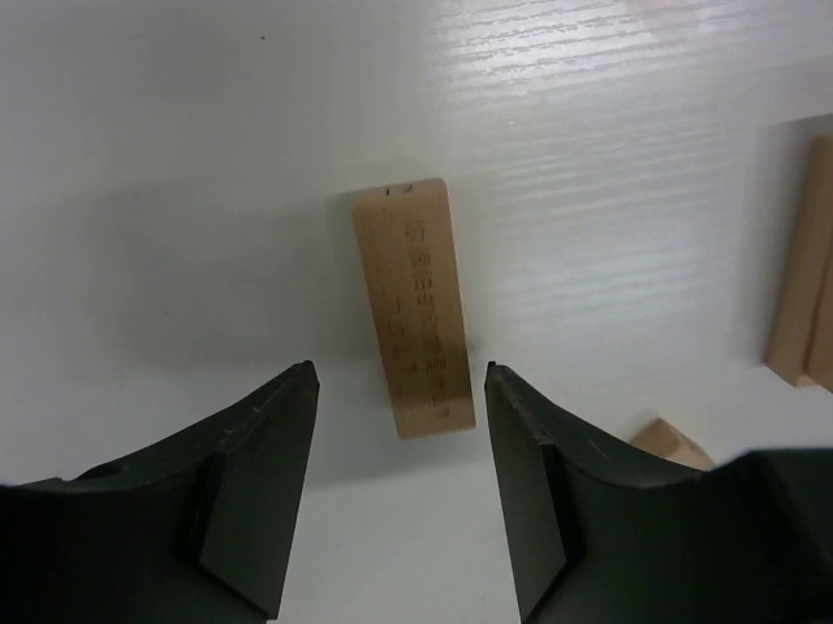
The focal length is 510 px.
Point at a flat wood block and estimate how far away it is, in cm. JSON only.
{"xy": [414, 293], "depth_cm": 13.6}
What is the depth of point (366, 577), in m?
0.20
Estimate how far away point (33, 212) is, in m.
0.13
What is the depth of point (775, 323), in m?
0.16
